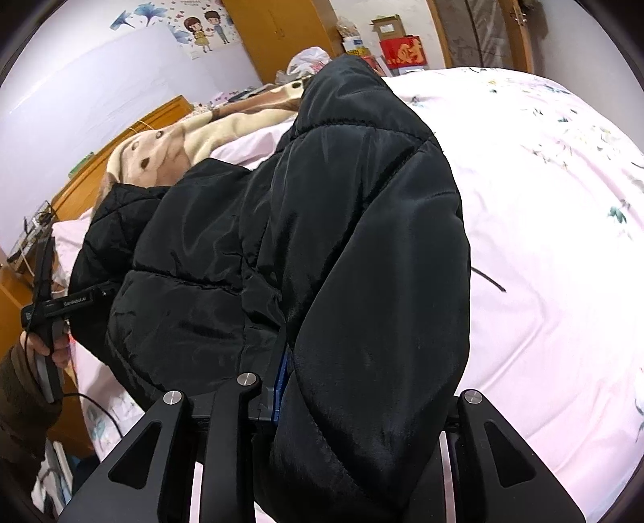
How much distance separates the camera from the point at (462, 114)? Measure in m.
0.373m

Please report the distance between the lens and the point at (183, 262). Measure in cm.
16.5cm

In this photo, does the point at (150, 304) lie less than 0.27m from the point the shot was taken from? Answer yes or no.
yes

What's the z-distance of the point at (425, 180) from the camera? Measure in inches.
3.3in

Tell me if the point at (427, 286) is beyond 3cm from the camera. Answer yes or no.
yes

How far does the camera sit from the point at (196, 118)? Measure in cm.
67.3cm

